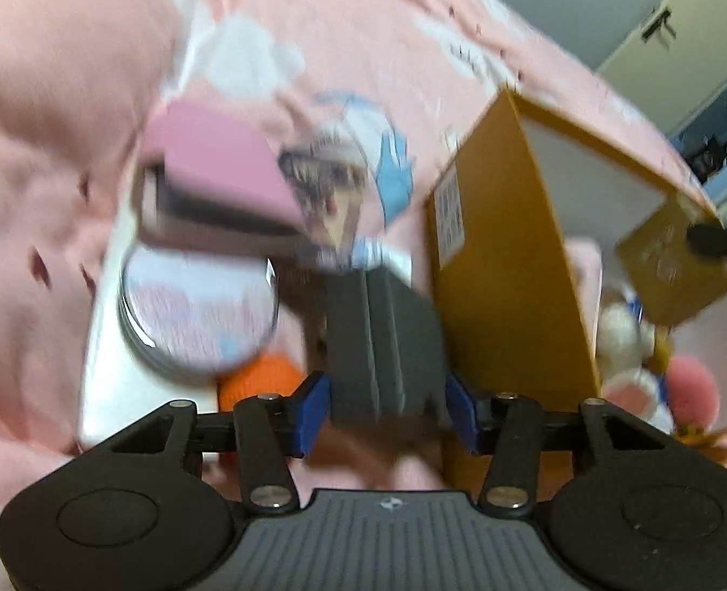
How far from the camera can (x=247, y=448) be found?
0.266 feet

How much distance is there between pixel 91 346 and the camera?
13.2 centimetres

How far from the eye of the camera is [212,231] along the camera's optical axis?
16.8cm

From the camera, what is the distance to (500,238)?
0.653 feet

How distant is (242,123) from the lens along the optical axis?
9.09 inches

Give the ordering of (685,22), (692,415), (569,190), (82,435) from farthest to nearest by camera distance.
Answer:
1. (685,22)
2. (569,190)
3. (692,415)
4. (82,435)

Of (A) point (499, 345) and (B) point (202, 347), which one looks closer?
(B) point (202, 347)

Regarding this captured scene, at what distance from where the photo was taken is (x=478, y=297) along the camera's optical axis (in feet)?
0.69

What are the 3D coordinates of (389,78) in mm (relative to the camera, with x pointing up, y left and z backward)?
(203, -22, -340)

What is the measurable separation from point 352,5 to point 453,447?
1.545 ft

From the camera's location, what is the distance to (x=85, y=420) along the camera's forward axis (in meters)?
0.12

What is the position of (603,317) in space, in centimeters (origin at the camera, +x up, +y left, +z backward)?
(-1.4, -13.6, -20.0)

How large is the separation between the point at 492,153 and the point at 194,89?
19.8 cm

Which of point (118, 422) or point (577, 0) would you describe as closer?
point (118, 422)

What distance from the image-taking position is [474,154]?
23.6 cm

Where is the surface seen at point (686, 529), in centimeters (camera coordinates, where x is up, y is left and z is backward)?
(-3.7, -4.9, -3.9)

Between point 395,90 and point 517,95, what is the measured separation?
14.6 centimetres

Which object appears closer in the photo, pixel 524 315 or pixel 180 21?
pixel 524 315

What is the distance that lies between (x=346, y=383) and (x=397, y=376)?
0.02m

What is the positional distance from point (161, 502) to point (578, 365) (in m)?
0.14

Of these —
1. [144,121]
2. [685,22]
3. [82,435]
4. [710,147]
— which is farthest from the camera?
[710,147]

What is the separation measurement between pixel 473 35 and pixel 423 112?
35.5 centimetres

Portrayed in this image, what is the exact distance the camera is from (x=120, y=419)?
0.420 feet
